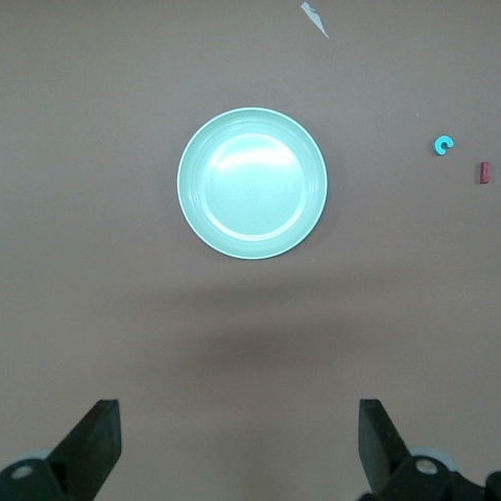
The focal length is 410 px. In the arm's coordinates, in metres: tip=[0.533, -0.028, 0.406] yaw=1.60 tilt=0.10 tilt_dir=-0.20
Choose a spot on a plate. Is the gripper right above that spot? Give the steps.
Plate: at (253, 180)
Going straight down, the gripper lands at: (265, 248)
Offset right in the image ~ -0.015 m
Offset up in the image ~ 0.091 m
Image right, in the arm's axes = (cos(yaw), sin(yaw)) = (cos(1.60), sin(1.60)) = (-0.029, 1.000)
Image up, in the arm's axes = (-sin(yaw), cos(yaw)) = (-1.000, -0.029)
Move = offset right * image right + offset up * image up = -0.015 * (-0.029, 1.000) + 0.091 * (-1.000, -0.029) = (-0.091, -0.018) m
Target = tip + move = (0.533, -0.028) + (-0.091, -0.018) = (0.442, -0.046) m
Distance to move = sqrt((-0.091)**2 + (-0.018)**2) = 0.093 m
Lined up (within 0.02 m)? 0.093 >= 0.02, so no
